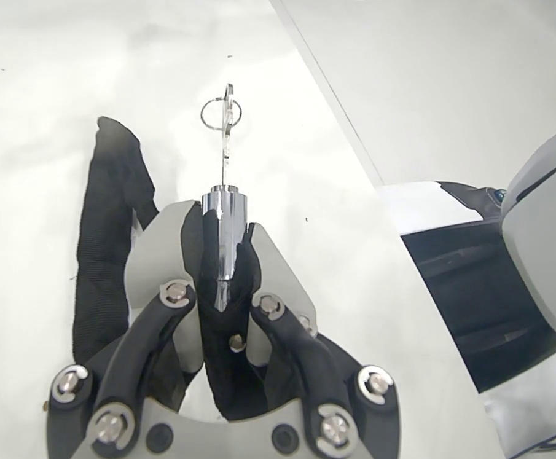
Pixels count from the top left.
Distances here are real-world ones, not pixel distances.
Between the point at (209, 252) and the point at (307, 201), the distance is 18 centimeters.
The image puts the lock at (222, 247) at a depth of 11 centimeters.
The lock at (222, 247) and the point at (274, 230) are 14 centimeters apart.
Along the camera's viewing axis, the point at (352, 353) is 22 centimeters out.
The depth of the point at (209, 252) is 11 centimeters.
The distance between the lens and the point at (274, 230) is 25 centimeters.
The Euclidean distance from the point at (252, 176) to the point at (86, 339) measures 18 centimeters.
The point at (252, 176) sits 27 centimeters from the camera.
